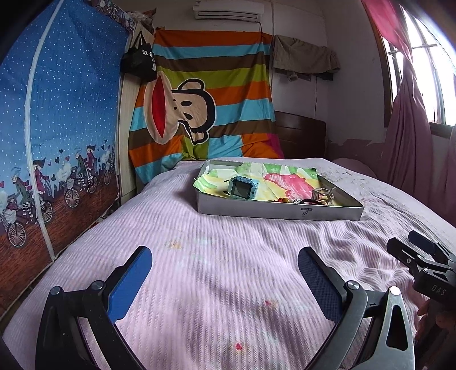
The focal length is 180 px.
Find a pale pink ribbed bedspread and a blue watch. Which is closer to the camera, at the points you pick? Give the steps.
Pale pink ribbed bedspread: at (224, 298), depth ≈ 14.2 cm
Blue watch: at (241, 188), depth ≈ 32.8 cm
Compare the depths: 14.2 < 32.8
Answer: pale pink ribbed bedspread
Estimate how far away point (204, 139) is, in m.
1.403
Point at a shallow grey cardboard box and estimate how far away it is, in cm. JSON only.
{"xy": [208, 204], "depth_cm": 27.1}
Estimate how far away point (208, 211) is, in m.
0.277
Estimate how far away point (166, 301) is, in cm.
11.9
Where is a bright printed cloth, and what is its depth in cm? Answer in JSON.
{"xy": [208, 104], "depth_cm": 145.1}
